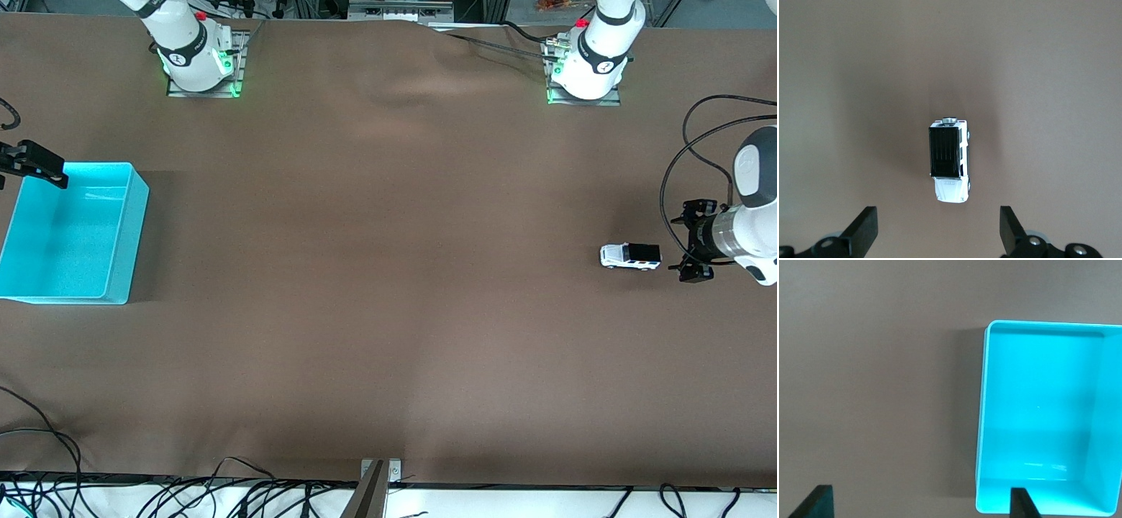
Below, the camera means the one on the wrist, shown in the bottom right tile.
Lining my fingers up with the bin seen at x=981, y=429 takes a sideways move of 7.4 cm to the right.
Along the tool axis, the bin seen at x=981, y=429 sits beyond the tool tip by 31.5 cm.
